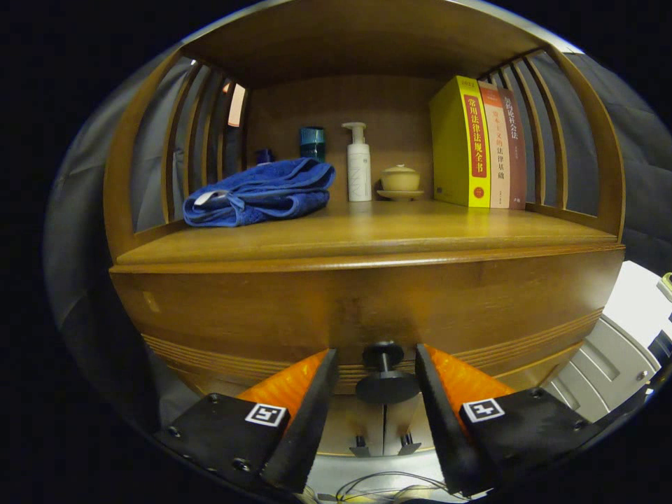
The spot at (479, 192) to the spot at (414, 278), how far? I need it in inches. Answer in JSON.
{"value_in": 11.2}
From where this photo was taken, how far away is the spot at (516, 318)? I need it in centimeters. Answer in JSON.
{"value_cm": 12.8}
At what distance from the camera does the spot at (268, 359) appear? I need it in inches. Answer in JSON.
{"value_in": 6.0}
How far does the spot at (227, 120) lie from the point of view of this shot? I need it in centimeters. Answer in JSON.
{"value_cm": 36.2}
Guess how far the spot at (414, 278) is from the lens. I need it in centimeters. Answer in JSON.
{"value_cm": 12.4}
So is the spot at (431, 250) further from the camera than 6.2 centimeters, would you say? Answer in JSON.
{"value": true}
